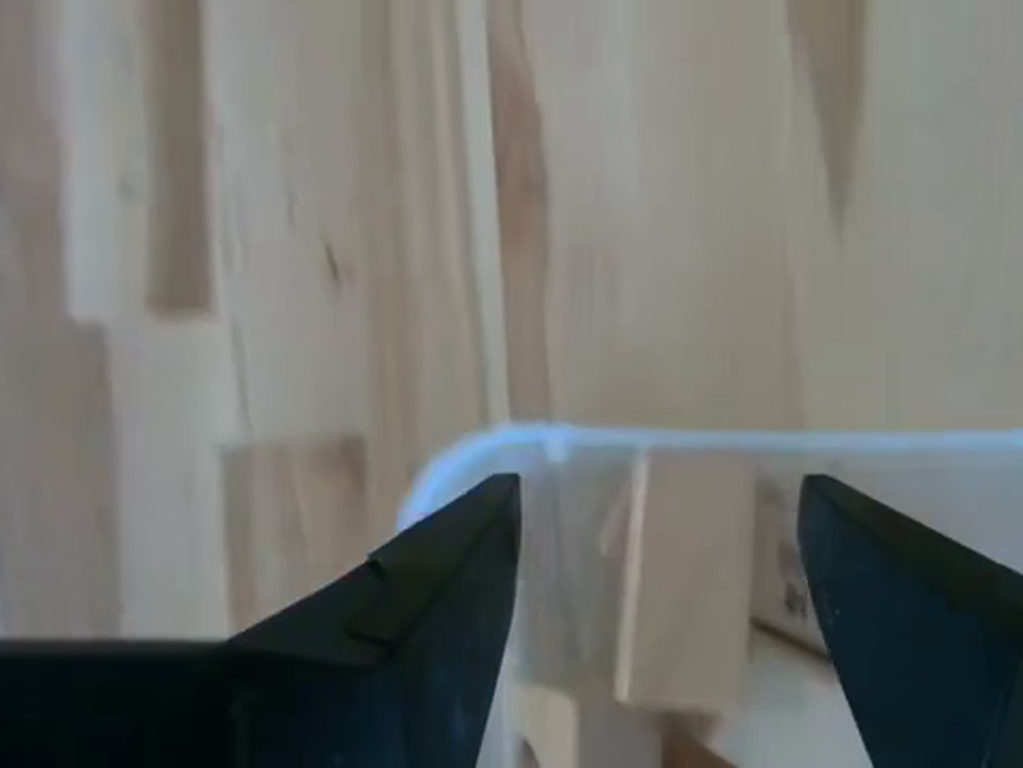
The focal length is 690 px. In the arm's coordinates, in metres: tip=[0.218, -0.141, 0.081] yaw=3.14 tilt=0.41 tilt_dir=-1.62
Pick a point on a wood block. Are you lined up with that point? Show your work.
Wood block: at (691, 532)
Where the gripper would land: (648, 486)
Gap right in the picture ≈ 0.010 m
Gap up in the picture ≈ -0.011 m
Picture right, in the arm's axes = (cos(yaw), sin(yaw)) = (cos(3.14), sin(3.14)) = (-1.000, 0.002)
Picture up, in the arm's axes = (-sin(yaw), cos(yaw)) = (-0.002, -1.000)
Move = gap right × picture right + gap up × picture up = 0.010 × (-1.000, 0.002) + (-0.011) × (-0.002, -1.000) = (-0.010, 0.011) m
Goal = tip + move = (0.218, -0.141) + (-0.010, 0.011) = (0.208, -0.130) m
Distance to move = √((-0.010)² + 0.011²) = 0.015 m
Lined up (within 0.02 m)? 0.015 < 0.02, so yes
